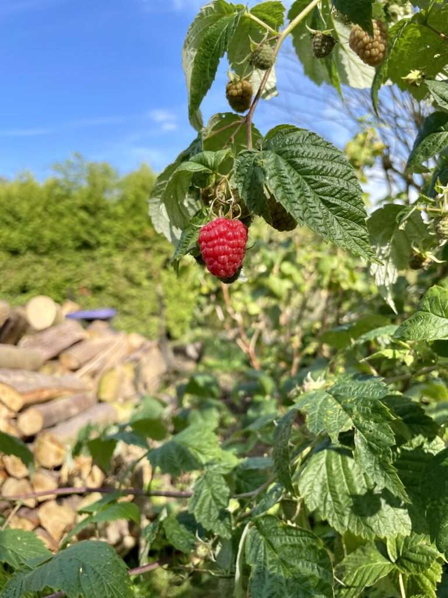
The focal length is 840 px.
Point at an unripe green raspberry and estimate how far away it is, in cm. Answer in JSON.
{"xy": [370, 44], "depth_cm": 37.5}
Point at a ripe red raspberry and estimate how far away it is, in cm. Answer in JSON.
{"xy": [223, 246], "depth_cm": 32.1}
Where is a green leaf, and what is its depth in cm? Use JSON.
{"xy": [306, 185], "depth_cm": 31.7}
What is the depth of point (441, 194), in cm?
37.0
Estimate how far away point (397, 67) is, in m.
0.409
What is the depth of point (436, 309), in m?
0.369
